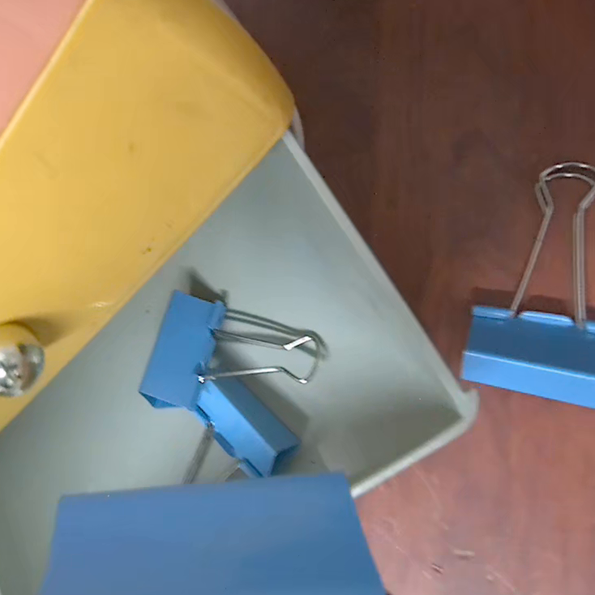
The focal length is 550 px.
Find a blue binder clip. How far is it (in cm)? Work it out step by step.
Pixel: (535, 353)
Opposite edges: (540, 396), (590, 166)
Apparent size = √((590 - 540)² + (396 - 166)²) = 235 px
Real size ≈ 8.3 cm
Depth = focal length · real size / apparent size = 550 · 8.3 / 235 = 19.4 cm
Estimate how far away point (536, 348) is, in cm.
20.3
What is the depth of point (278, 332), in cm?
25.7
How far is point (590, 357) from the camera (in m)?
0.194
